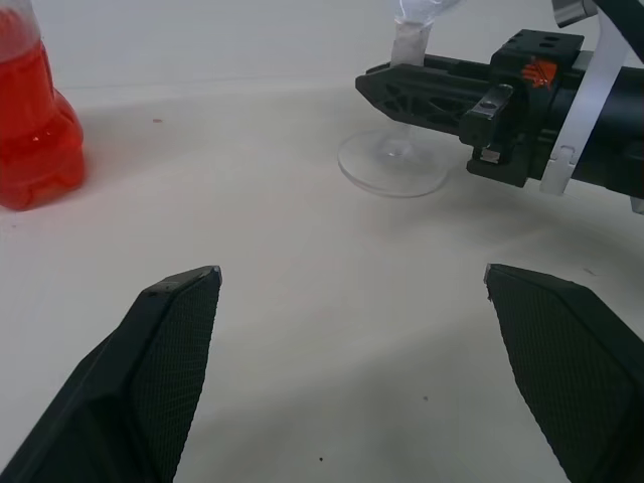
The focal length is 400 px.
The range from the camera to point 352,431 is 15.3 cm.
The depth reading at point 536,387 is 8.0 cm.
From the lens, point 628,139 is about 15.9 cm away.
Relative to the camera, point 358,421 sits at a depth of 15.6 cm.
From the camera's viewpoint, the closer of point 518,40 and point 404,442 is point 404,442.
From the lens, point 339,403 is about 15.9 cm away.
